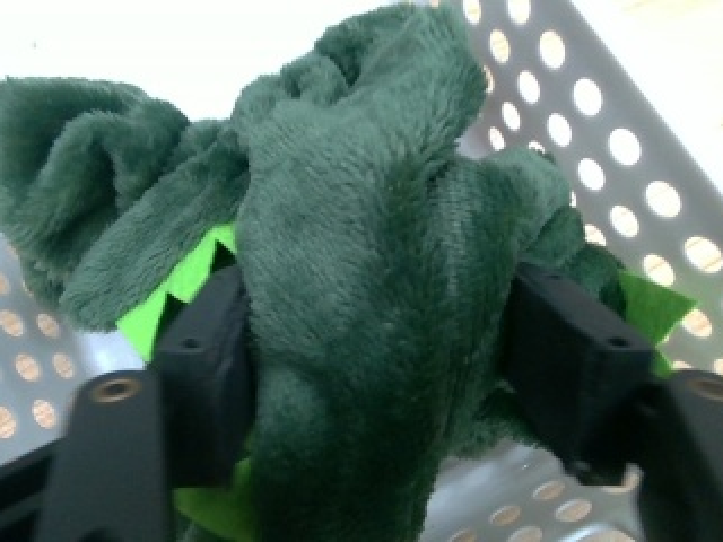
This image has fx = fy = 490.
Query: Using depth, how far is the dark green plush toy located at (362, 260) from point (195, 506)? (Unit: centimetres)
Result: approx. 4.3 cm
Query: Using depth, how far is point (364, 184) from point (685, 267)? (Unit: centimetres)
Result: approx. 8.5 cm
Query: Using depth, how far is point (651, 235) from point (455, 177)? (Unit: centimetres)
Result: approx. 6.9 cm
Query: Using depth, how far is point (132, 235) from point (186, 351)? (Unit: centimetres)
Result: approx. 4.3 cm
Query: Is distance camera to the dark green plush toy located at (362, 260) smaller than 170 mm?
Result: yes
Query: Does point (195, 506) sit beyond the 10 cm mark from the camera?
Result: no
